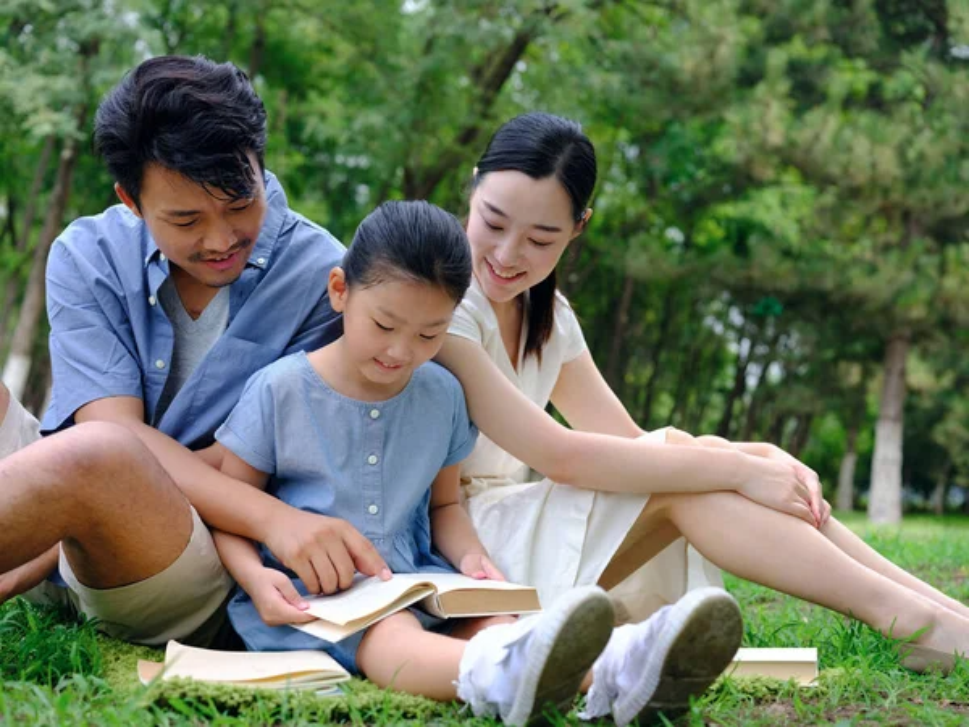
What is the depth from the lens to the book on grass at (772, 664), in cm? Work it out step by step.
Opposite edges: (726, 669), (818, 669)
Physical size across the line of sight ≈ 20.1 cm
Size in pixels = 818 - 726 = 92 px
Focal length ≈ 1170 px
Distance from the camera = focal length · physical size / size in pixels = 1170 · 20.1 / 92 = 255.6 cm
